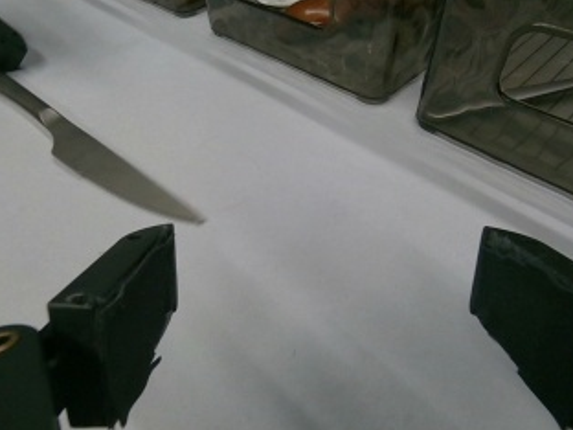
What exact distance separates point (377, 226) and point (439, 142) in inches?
2.54

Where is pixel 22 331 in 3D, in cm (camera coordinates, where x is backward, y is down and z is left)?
(-6.1, 1.8, 4.1)

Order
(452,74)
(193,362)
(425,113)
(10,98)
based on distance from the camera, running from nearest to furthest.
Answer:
(193,362) → (452,74) → (425,113) → (10,98)

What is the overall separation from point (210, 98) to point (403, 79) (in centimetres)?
11.0

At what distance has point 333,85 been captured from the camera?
23.4 centimetres

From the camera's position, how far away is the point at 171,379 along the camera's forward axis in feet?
0.43

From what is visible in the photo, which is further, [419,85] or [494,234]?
[419,85]

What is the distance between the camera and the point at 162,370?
132mm

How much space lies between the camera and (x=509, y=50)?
0.16 meters

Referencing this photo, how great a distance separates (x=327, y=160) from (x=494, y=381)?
0.11 m

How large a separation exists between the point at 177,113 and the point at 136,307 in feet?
0.57

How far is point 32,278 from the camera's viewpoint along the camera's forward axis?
158mm

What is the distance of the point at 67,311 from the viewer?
0.198 ft

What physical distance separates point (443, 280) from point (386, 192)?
48 millimetres

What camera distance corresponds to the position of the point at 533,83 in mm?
223

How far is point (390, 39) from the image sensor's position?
195 mm

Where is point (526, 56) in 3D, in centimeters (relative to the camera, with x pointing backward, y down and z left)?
(-24.3, -9.7, -14.6)

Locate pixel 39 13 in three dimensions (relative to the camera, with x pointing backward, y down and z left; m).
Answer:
(-0.328, -0.167, 0.204)

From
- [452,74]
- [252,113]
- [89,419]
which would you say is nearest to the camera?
[89,419]

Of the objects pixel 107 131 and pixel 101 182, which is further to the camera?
pixel 107 131

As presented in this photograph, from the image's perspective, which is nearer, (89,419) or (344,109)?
(89,419)

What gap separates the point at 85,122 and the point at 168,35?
10.4 cm

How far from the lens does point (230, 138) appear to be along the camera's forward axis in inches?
8.19
